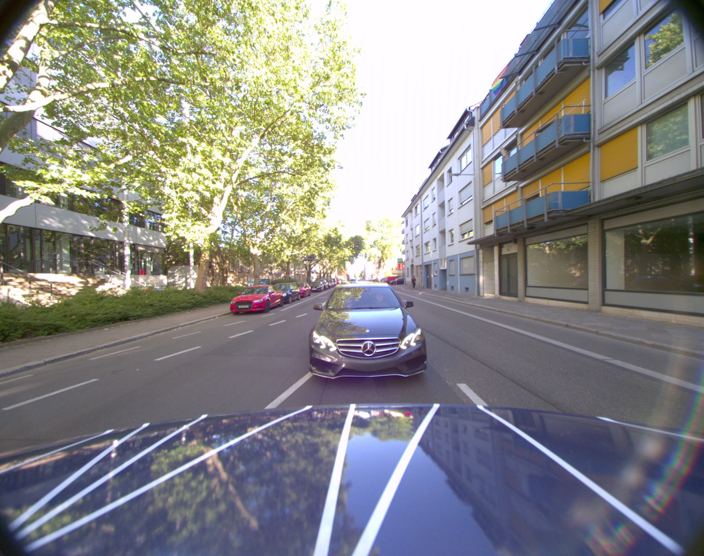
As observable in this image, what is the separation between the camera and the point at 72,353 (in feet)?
20.5

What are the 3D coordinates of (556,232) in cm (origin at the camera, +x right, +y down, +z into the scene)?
(884, -211, 1076)

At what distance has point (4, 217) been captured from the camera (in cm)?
652

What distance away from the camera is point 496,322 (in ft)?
30.1

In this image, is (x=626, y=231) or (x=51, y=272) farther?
(x=51, y=272)

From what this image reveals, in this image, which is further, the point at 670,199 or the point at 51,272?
the point at 51,272

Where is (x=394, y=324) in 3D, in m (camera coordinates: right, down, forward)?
(0.70, 0.74, 4.17)

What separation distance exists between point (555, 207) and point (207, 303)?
1709 cm

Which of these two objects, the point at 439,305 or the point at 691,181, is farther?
the point at 439,305

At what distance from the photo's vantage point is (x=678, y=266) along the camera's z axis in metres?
12.7

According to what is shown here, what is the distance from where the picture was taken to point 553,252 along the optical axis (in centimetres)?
1278

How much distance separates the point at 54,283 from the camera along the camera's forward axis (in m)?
13.8

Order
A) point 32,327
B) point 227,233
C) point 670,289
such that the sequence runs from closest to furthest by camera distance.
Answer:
point 32,327
point 670,289
point 227,233

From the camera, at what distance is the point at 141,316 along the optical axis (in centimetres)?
1013

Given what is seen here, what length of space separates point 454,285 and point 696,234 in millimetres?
12882

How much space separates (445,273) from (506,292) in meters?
11.7

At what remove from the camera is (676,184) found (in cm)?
597

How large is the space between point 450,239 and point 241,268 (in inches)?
1727

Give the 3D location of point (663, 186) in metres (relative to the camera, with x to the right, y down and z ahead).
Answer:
(7.74, -2.35, 6.17)

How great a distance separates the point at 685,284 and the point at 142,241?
4049cm

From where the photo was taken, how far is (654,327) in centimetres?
696

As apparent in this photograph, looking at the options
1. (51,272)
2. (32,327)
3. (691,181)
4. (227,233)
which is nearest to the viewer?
(691,181)

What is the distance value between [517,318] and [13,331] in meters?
15.6
